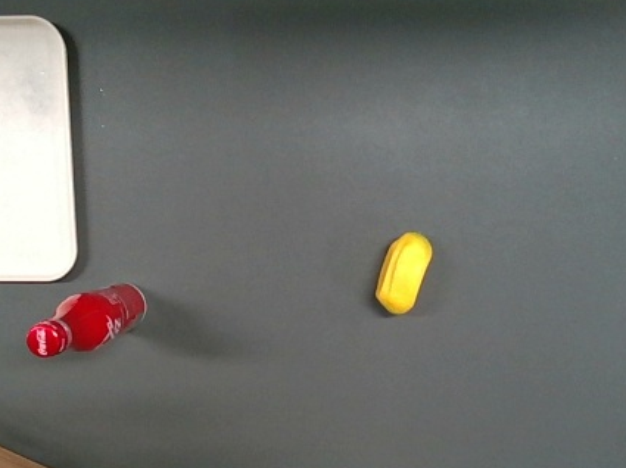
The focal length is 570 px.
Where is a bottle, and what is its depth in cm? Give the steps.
Location: (89, 320)
Opposite edges: (73, 296), (98, 347)
Span in pixels = sqrt((98 - 73)**2 + (347 - 296)**2) = 57 px
True span ~ 5.0 cm
Depth = focal length * true span / span in pixels = 570 * 5.0 / 57 = 50.0 cm
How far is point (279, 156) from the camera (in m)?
0.585
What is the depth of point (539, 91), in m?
0.570
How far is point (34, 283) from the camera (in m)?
0.610
